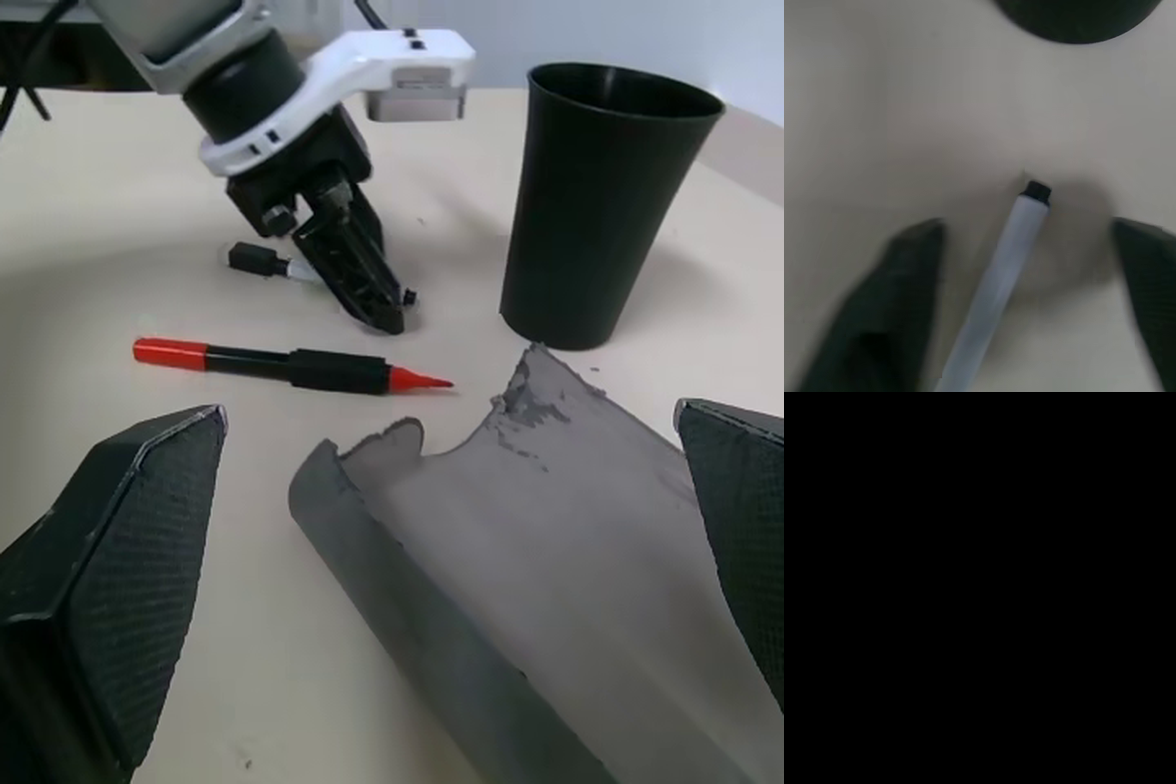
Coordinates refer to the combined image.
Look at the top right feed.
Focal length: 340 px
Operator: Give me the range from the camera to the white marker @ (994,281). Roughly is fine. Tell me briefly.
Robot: Somewhere near 10 cm.
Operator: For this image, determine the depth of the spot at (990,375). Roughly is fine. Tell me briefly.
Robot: 9 cm, roughly.
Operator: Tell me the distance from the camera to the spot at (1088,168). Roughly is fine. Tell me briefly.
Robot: That's 10 cm.
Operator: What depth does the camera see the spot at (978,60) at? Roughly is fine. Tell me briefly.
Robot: Roughly 11 cm.
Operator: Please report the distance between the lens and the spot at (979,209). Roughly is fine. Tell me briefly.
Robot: Roughly 10 cm from the viewpoint.
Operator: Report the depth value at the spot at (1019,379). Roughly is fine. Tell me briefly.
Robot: I'd say 9 cm.
